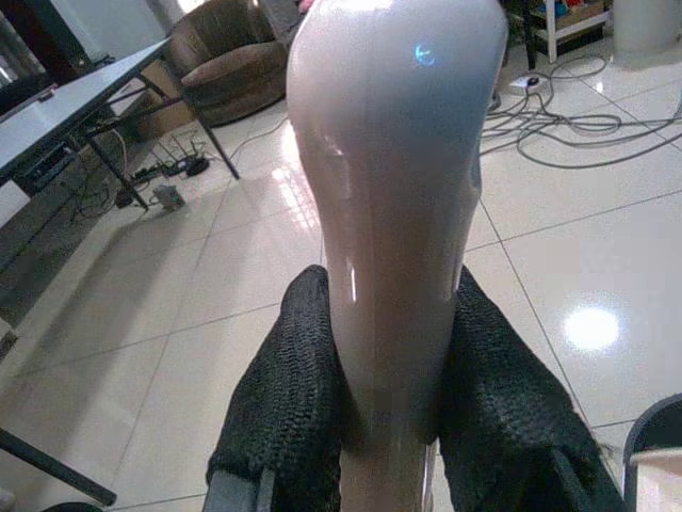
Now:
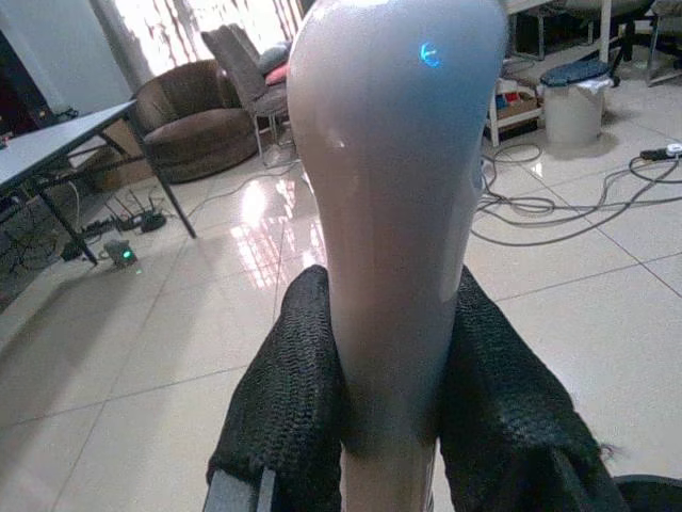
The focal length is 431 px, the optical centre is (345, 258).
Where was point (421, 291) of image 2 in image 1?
on the gripper
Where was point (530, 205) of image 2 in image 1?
[592, 123]
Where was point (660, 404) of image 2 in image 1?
out of view
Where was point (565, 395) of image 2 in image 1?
on the gripper
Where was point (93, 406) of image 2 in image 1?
[158, 339]
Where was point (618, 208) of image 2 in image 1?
out of view
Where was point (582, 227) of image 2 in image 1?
[653, 144]
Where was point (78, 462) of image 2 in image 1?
[150, 387]
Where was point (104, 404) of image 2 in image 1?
[168, 337]
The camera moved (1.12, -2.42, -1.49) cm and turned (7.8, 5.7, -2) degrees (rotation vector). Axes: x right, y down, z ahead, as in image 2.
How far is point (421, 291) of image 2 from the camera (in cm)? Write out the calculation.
In image 1: it moves with the camera, so can't triangulate
Depth by eye ≈ 5.7 cm
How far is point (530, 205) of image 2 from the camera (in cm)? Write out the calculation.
In image 1: (592, 123)
Lens distortion: small
Without the rotation = (592, 123) rotated by (-7.8, -5.7, 2) degrees = (535, 197)
Disparity in y = 197 − 205 = -8 px, too small to triangulate
Depth by eye ≈ 129.8 cm
